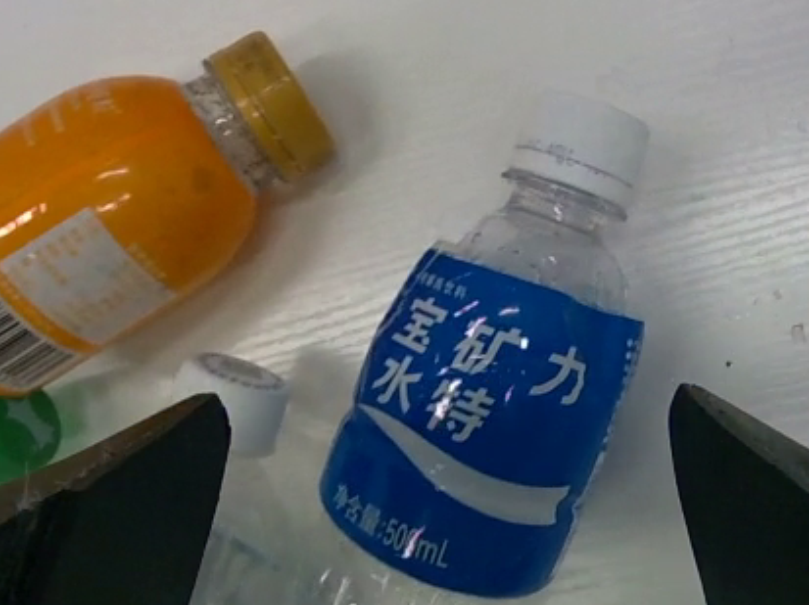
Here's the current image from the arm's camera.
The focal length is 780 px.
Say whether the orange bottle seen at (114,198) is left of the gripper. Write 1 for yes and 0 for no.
1

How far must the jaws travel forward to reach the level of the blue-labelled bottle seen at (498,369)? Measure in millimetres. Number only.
15

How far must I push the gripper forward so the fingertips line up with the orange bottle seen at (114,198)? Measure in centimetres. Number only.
6.5

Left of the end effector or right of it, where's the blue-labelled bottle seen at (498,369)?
right

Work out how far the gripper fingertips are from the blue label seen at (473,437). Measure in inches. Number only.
0.7

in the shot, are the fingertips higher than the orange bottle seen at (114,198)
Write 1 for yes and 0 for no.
0

